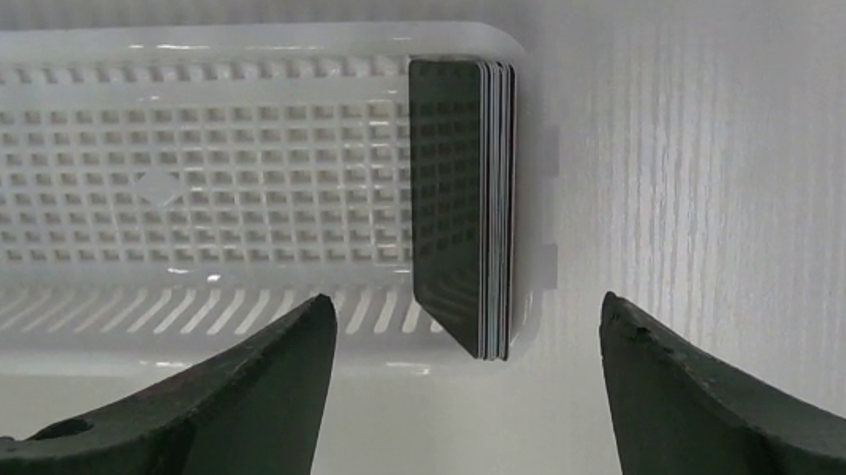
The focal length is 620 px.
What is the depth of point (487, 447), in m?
0.249
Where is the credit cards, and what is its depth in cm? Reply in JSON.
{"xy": [460, 205], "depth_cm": 17.9}
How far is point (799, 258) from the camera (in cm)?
22.2
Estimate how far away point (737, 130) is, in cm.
21.1
